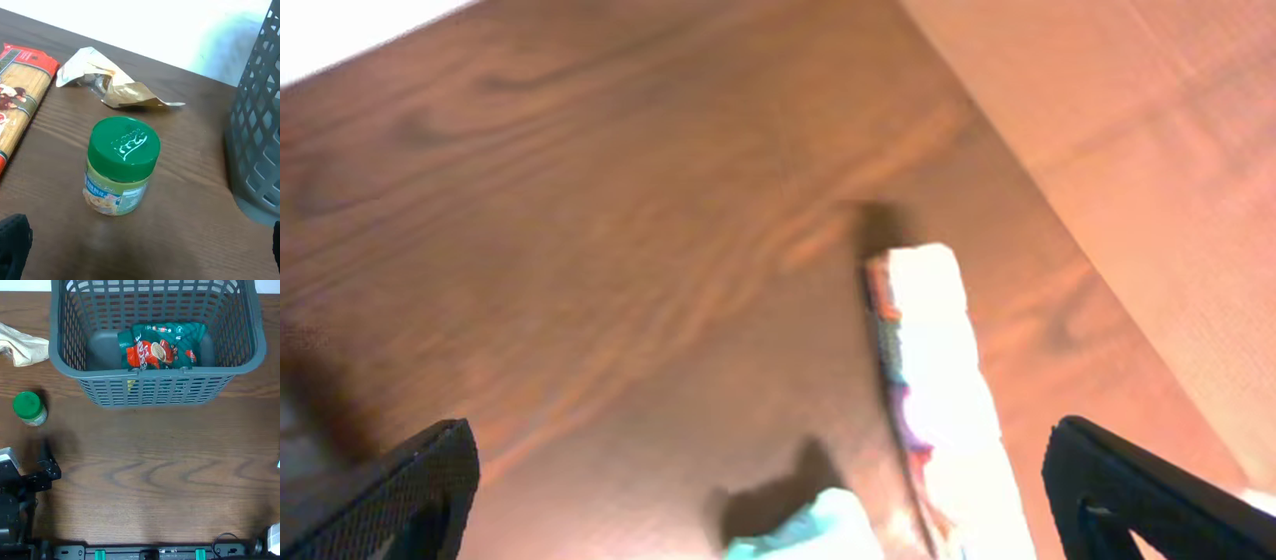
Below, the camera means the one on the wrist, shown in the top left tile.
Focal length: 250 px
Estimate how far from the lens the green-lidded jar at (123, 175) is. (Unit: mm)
217
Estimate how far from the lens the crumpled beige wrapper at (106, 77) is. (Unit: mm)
407
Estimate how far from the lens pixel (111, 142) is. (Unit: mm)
223
